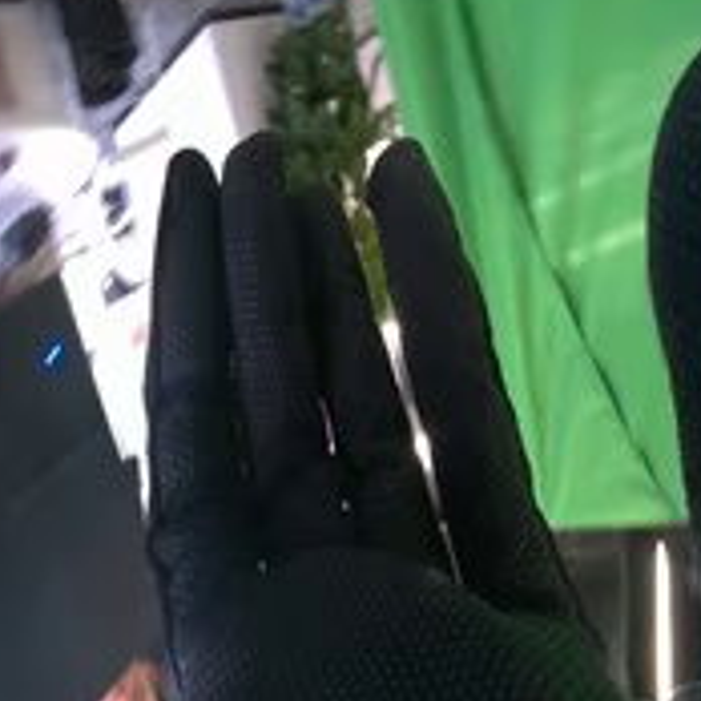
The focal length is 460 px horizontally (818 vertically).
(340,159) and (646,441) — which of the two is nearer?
(646,441)

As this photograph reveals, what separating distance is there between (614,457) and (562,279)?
34.7cm

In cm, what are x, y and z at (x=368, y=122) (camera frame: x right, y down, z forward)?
(13.2, -88.9, 313.2)

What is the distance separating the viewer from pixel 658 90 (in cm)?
105.4

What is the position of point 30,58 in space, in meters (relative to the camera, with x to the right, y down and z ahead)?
(-1.336, -0.692, 2.002)

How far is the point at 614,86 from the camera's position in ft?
3.596

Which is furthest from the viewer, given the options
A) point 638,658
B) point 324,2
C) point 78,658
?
point 324,2

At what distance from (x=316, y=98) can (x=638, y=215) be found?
232.5 centimetres

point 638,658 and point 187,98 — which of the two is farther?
point 187,98

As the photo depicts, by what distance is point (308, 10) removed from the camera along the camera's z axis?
2989mm

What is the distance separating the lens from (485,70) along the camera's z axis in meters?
1.259

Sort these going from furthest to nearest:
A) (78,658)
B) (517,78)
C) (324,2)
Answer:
1. (324,2)
2. (517,78)
3. (78,658)

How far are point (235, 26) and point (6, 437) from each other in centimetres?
278.4

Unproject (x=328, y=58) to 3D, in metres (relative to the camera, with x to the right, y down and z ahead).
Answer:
(-0.141, -1.092, 3.009)

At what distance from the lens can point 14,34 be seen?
1.969 metres

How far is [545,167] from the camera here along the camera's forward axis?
1.217 metres

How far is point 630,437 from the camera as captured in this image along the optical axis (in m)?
1.263

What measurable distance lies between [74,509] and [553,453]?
1250mm

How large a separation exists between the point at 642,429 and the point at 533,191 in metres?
0.499

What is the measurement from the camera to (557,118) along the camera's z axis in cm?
117.7

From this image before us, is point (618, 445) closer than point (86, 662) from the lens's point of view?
No

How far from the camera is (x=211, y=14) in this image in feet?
9.832

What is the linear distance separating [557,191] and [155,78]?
2.924 metres
